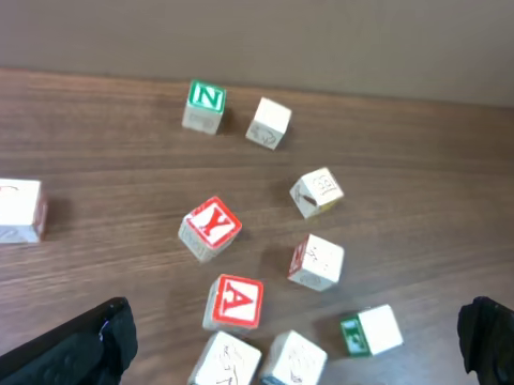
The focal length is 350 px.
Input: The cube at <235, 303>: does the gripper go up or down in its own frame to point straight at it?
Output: Down
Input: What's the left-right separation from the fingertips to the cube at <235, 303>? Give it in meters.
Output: Left: 0.043 meters
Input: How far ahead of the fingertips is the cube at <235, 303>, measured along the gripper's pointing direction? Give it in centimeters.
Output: 9.6 centimeters
